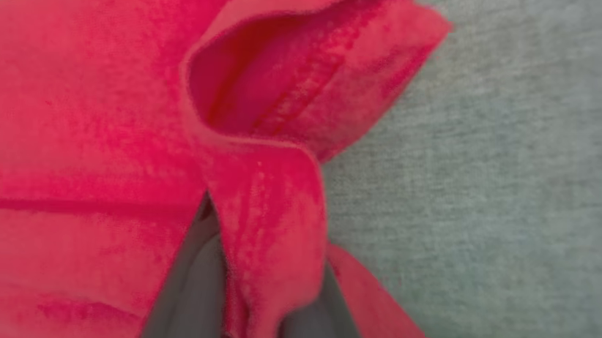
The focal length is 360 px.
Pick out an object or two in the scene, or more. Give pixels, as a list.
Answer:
- garment (25,126)

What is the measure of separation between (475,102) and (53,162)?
114mm

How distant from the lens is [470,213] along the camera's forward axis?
0.09 meters

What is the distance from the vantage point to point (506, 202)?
90 millimetres

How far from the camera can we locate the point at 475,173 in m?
0.09

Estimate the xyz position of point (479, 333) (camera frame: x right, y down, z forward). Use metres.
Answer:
(0.043, 0.040, 0.100)

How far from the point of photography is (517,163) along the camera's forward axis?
87 millimetres

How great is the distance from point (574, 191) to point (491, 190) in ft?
0.05

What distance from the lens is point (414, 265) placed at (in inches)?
3.84

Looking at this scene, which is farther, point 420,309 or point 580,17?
point 420,309

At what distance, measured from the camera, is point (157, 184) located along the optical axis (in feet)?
0.32

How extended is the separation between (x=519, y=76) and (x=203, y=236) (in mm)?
75

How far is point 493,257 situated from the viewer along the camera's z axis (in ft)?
0.31

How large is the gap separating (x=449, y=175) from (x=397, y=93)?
0.02 meters

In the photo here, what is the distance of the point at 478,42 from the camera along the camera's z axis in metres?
0.08

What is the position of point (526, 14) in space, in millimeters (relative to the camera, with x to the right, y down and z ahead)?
(46, -32, 80)
